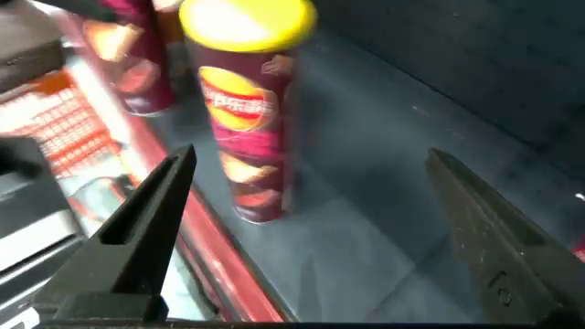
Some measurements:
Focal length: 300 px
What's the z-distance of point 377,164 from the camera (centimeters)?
That's 37 cm.
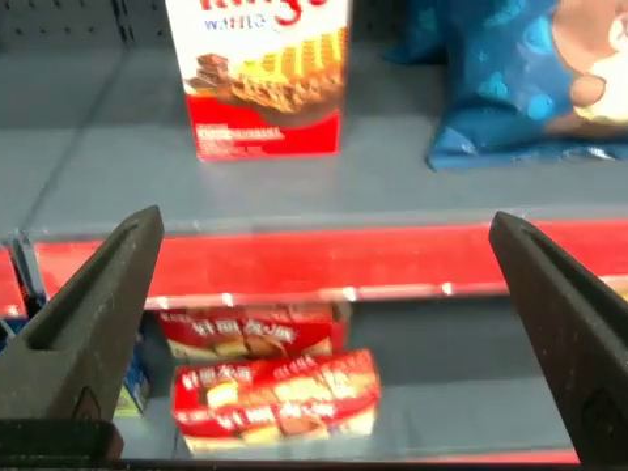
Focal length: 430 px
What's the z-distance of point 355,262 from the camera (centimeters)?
That's 25 cm.
